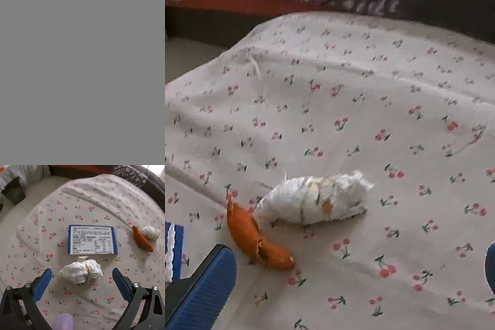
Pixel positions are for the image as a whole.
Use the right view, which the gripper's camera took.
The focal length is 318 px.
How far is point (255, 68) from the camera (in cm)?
38.3
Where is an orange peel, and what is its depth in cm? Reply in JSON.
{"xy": [255, 230], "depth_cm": 23.3}
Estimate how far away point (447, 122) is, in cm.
29.8
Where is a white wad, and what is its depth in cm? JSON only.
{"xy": [315, 200], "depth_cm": 23.1}
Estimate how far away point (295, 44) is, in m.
0.410
